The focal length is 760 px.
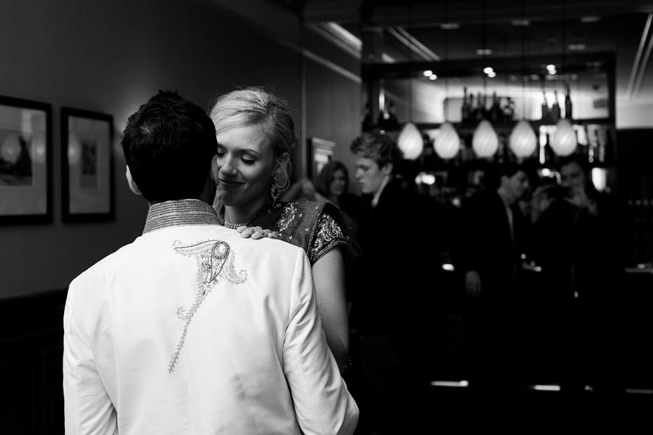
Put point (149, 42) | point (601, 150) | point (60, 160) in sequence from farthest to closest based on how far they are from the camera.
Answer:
point (601, 150)
point (149, 42)
point (60, 160)

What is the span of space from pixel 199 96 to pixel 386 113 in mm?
3106

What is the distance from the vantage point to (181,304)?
1188 mm

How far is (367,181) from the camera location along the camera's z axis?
414cm

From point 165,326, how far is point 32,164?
11.3 feet

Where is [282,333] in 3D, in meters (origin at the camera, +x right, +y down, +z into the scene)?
(-0.07, 0.19, 1.22)

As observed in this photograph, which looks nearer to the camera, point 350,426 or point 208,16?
point 350,426

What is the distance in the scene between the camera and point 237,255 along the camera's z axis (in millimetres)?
1222

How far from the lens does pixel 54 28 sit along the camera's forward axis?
4.48 metres

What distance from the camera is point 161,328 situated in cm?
118

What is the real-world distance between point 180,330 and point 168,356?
45mm

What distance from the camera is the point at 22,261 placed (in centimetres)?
424

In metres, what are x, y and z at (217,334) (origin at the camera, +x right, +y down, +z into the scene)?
(-0.17, 0.18, 1.18)

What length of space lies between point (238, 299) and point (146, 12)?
474cm

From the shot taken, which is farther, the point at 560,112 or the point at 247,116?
the point at 560,112

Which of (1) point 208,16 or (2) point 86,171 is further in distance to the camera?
(1) point 208,16

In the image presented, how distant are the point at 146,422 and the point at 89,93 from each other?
13.2 feet

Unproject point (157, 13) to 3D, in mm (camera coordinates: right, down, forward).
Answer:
(-1258, -1518, 5652)

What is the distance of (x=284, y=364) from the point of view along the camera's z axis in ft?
4.04

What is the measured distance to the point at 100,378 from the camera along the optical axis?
4.05 ft

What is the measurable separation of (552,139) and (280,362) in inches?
262

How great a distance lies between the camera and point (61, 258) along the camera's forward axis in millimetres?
4590

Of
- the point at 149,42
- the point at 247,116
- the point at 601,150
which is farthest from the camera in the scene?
the point at 601,150
